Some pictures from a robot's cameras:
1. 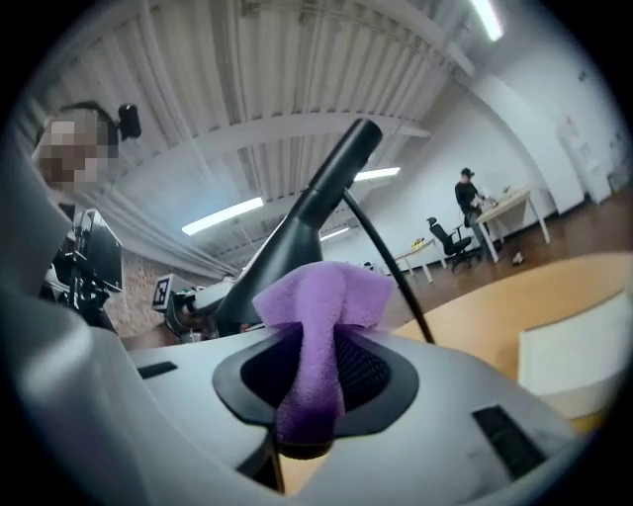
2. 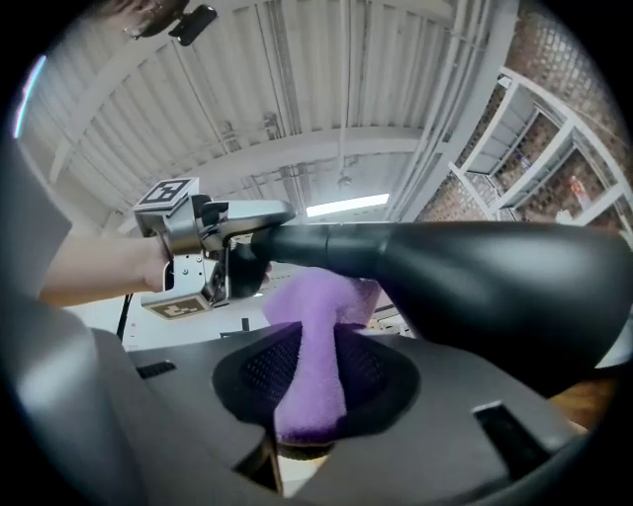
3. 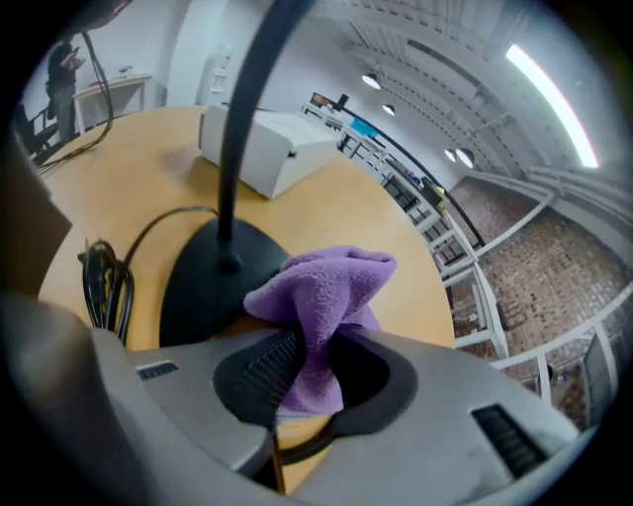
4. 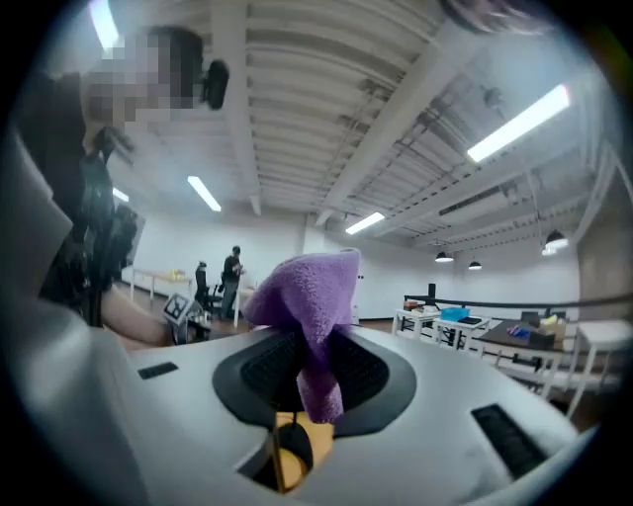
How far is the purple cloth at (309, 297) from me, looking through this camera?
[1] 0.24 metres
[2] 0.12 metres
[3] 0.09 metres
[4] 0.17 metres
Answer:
3
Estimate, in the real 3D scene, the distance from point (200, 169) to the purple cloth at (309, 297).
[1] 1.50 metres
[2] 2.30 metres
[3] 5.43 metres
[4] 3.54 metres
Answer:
4
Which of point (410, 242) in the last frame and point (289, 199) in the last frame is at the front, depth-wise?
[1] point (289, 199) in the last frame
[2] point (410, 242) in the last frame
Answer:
1
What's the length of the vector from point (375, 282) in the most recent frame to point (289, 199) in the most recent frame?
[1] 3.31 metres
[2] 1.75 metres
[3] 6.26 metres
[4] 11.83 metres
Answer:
1
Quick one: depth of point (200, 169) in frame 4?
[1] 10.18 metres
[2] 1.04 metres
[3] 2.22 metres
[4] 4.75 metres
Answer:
3
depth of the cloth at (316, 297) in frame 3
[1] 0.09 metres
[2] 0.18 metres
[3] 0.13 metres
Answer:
1
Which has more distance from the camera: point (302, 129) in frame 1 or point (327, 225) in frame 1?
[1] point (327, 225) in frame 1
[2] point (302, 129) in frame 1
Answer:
1
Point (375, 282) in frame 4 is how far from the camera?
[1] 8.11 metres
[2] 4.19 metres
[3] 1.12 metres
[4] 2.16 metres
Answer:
2
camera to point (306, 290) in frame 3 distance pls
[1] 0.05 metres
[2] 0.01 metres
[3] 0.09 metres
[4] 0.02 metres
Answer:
3
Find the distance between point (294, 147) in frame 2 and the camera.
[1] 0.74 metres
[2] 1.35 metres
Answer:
2
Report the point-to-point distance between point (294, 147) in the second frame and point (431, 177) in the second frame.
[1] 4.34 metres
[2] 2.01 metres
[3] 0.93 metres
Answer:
2
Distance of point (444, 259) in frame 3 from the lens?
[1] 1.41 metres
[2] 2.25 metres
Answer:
2
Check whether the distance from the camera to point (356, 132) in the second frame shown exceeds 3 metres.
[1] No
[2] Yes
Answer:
1
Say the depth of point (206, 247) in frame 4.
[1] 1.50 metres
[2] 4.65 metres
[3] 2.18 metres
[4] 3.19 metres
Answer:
4
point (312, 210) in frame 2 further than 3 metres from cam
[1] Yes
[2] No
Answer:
2
